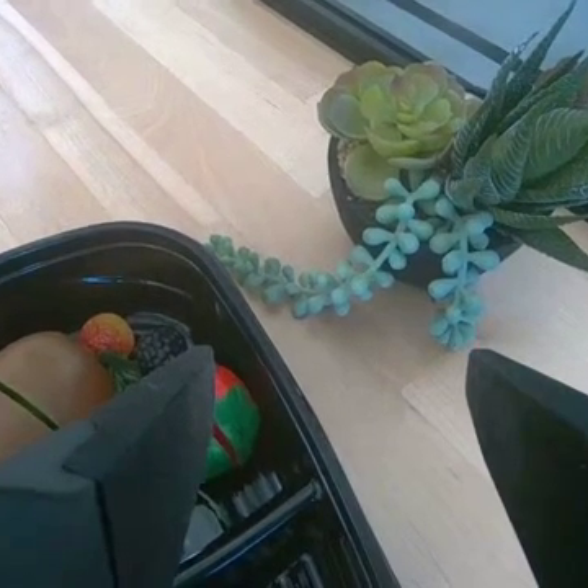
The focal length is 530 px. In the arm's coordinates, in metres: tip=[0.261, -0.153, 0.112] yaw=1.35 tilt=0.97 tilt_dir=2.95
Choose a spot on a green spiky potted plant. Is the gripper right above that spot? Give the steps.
Green spiky potted plant: at (461, 139)
Where the gripper would land: (336, 484)
Gap right in the picture ≈ 0.050 m
Gap up in the picture ≈ 0.115 m
Picture right, in the arm's axes = (cos(yaw), sin(yaw)) = (cos(1.35), sin(1.35)) = (0.219, 0.976)
Picture up, in the arm's axes = (-sin(yaw), cos(yaw)) = (-0.976, 0.219)
Move = gap right · picture right + gap up · picture up = 0.050 · (0.219, 0.976) + 0.115 · (-0.976, 0.219) = (-0.101, 0.074) m
Target = tip + move = (0.261, -0.153) + (-0.101, 0.074) = (0.160, -0.079) m
Distance to move = √((-0.101)² + 0.074²) = 0.125 m
Lined up (within 0.02 m)? 0.125 ≥ 0.02, so no
